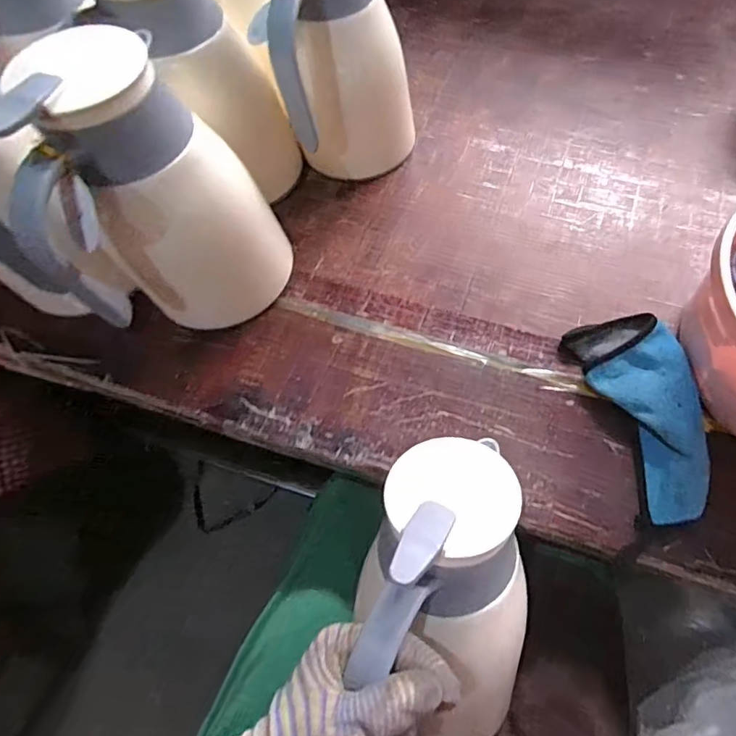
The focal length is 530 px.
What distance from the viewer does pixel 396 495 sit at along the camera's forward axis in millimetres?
354

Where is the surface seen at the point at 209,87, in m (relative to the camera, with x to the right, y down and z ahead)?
(-0.144, -0.262, 0.484)

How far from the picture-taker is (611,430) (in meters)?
0.450

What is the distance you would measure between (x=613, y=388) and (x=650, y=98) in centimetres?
42.8

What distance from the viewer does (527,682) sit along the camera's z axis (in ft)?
1.605

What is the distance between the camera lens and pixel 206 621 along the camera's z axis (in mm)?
1111

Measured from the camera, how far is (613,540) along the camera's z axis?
41.9 cm

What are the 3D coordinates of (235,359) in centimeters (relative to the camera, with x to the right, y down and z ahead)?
(-11.9, -1.3, 53.0)

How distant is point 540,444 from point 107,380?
0.399 metres

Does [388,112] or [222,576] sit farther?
[222,576]

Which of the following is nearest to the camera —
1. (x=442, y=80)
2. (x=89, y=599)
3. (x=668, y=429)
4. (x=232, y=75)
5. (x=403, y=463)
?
(x=403, y=463)

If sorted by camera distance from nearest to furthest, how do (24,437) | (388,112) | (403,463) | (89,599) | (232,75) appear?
(403,463) → (232,75) → (388,112) → (24,437) → (89,599)

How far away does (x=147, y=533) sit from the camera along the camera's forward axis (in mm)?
1129

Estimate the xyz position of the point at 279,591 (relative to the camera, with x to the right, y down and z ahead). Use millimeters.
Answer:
(-75, 202, 554)

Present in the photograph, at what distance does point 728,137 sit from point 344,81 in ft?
1.532

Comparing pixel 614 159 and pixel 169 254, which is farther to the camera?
pixel 614 159

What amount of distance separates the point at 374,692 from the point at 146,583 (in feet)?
3.016

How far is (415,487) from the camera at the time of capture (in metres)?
0.357

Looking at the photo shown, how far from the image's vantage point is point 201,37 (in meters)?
0.455

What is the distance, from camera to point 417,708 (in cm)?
30.5

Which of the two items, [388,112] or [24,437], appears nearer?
[388,112]

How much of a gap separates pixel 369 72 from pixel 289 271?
0.706ft

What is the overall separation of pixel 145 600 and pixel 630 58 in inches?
47.93
